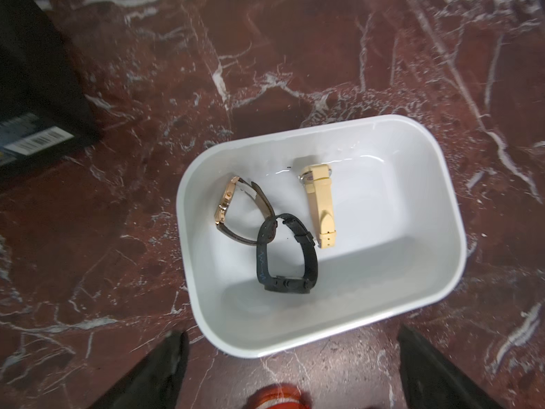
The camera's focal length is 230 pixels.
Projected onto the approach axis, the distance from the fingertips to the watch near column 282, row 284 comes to 0.094 meters.
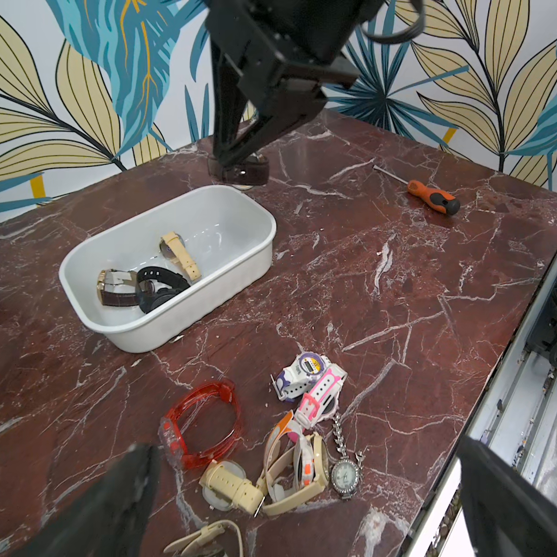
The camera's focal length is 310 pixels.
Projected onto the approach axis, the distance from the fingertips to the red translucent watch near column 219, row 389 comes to 0.180 meters.
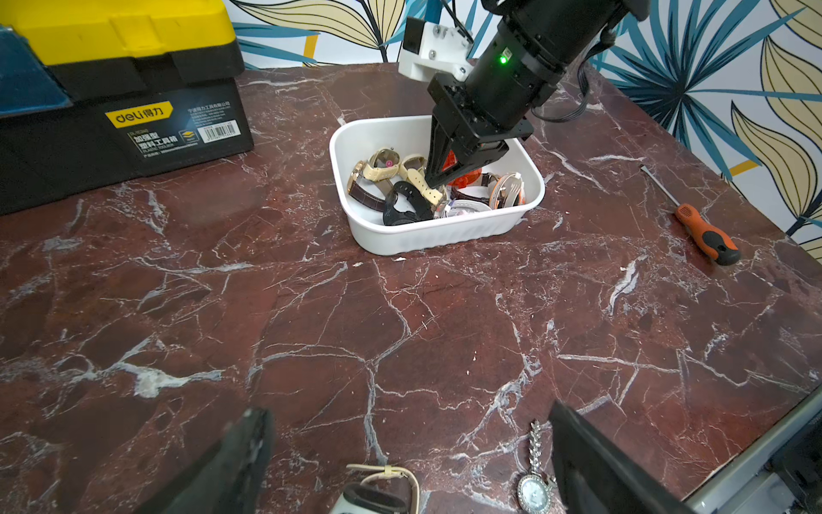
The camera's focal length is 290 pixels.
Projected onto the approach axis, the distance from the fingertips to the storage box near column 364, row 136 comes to 0.329 meters.
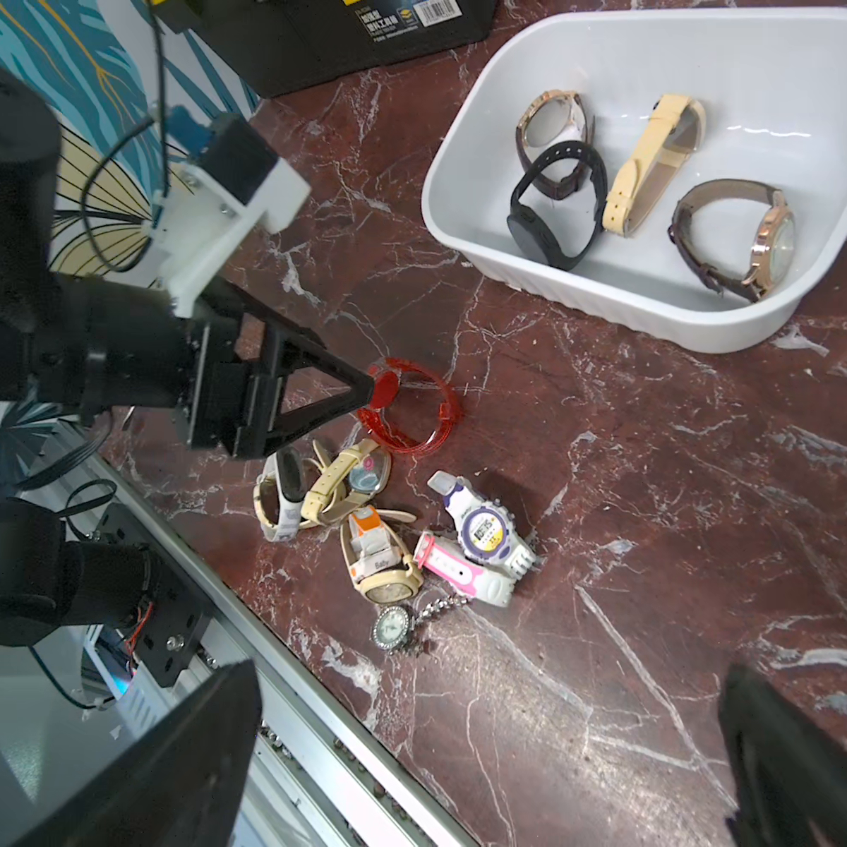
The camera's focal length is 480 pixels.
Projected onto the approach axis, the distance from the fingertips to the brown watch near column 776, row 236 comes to 0.192 meters.
